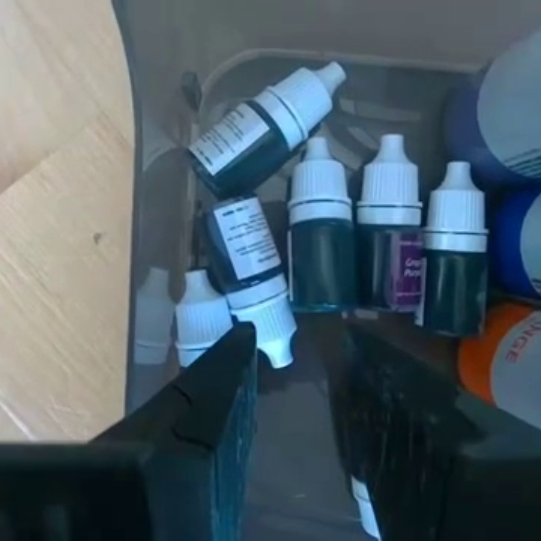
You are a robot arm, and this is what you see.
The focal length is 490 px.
<question>What does the dark bottle seen at 245,148 measure across in millimetres? Number only.</question>
<answer>18</answer>
